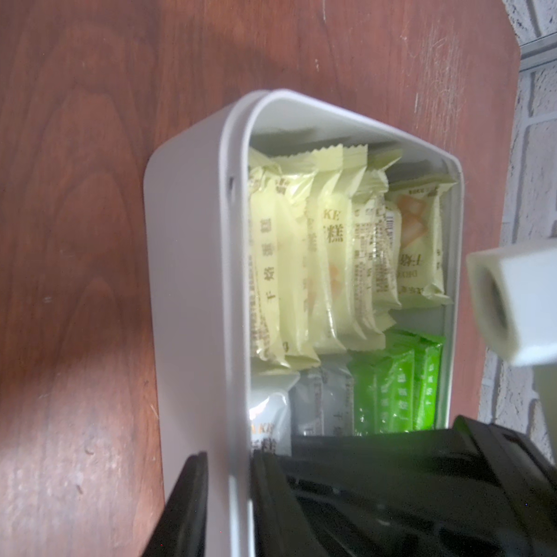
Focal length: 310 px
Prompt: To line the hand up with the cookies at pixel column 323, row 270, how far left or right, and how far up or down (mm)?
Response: right: 40, up: 31

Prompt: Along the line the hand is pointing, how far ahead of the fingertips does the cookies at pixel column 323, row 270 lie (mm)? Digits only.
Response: 63

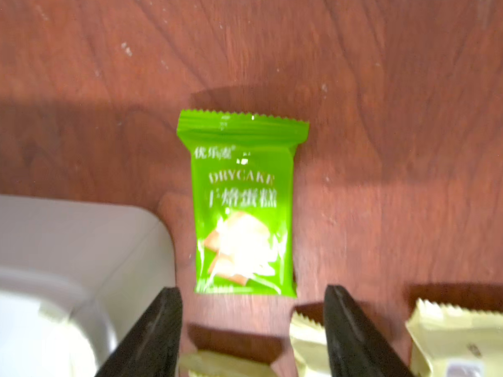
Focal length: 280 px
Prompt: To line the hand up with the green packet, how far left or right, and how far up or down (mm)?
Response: left: 7, up: 16

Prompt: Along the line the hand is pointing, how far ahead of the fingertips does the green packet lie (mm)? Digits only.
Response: 33

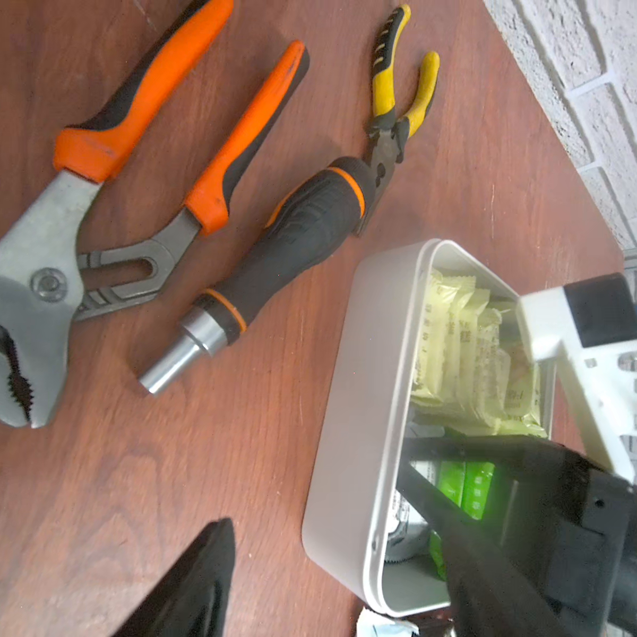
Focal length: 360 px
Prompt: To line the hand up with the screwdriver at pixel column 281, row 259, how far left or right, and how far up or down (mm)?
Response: left: 29, up: 38

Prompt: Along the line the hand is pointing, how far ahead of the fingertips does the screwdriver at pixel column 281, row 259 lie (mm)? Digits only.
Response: 100

